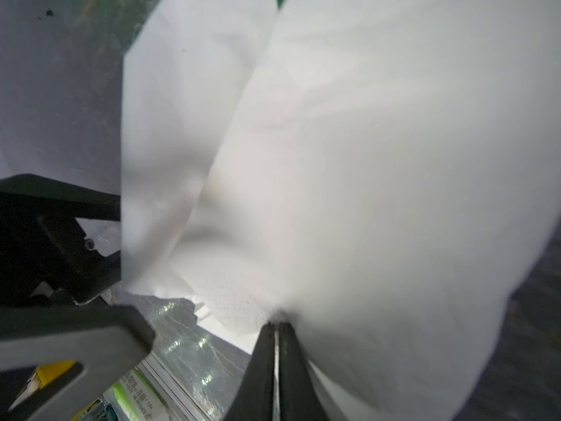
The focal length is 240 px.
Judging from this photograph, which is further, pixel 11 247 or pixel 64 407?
pixel 11 247

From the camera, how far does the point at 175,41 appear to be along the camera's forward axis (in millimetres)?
72

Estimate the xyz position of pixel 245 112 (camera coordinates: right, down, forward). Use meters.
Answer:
(-0.010, -0.026, 0.066)

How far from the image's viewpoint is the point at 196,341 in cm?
16.1

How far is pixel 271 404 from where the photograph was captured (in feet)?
0.209

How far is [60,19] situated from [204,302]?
0.166 meters

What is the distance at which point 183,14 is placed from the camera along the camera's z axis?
0.066 m

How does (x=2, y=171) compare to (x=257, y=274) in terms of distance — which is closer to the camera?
(x=257, y=274)

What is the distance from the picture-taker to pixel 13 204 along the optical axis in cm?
10.2

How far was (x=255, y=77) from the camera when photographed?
0.198ft

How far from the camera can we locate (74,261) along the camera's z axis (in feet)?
0.385

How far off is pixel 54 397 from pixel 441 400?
11.1 cm

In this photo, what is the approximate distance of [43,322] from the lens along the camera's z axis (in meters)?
0.061

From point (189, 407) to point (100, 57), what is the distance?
0.870ft

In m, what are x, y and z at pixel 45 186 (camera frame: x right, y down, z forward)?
(-0.110, -0.011, 0.108)

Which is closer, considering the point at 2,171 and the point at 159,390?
the point at 159,390

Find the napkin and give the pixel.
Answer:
(372, 164)

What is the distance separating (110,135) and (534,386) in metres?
0.194
